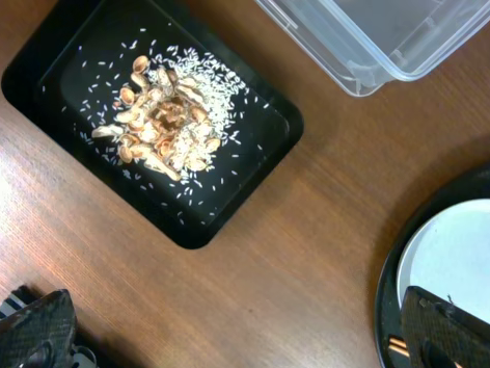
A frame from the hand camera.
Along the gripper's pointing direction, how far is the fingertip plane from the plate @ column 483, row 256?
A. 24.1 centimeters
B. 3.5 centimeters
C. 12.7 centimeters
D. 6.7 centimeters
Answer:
A
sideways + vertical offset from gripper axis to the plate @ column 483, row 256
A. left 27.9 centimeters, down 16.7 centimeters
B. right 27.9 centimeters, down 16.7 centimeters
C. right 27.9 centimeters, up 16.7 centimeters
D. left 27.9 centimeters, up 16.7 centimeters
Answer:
B
